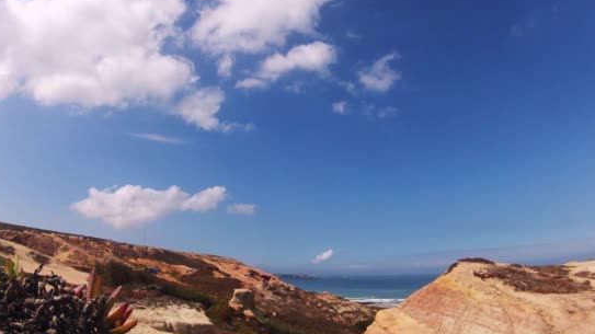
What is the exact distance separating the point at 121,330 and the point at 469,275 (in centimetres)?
627

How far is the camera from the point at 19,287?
4106 mm

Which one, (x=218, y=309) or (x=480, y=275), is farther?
(x=218, y=309)

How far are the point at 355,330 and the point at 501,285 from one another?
982 inches

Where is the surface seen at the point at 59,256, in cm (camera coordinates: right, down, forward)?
(-2121, 800, 4274)

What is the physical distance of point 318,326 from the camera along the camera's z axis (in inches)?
1138

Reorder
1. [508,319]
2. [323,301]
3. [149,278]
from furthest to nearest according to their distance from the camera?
[323,301] → [149,278] → [508,319]

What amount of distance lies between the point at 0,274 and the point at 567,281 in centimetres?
822

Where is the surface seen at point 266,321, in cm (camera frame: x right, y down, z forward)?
(-157, 787, 2467)

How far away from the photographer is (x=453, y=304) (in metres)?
7.99

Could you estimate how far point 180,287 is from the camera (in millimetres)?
29100

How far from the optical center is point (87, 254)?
44.8m

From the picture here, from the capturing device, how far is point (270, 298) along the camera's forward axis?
38732 millimetres

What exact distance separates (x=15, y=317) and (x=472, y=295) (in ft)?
21.8

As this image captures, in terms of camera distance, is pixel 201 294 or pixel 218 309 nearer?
pixel 218 309

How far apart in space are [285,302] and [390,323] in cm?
3043

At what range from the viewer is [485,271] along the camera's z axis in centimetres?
867

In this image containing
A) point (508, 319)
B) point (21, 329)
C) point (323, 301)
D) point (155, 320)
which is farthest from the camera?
point (323, 301)

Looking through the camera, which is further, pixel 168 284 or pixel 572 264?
pixel 168 284

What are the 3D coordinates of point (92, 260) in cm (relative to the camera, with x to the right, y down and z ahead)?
(-1854, 842, 4342)

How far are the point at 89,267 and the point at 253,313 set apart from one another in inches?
818

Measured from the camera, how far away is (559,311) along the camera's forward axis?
7237 mm

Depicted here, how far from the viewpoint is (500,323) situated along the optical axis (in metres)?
7.34
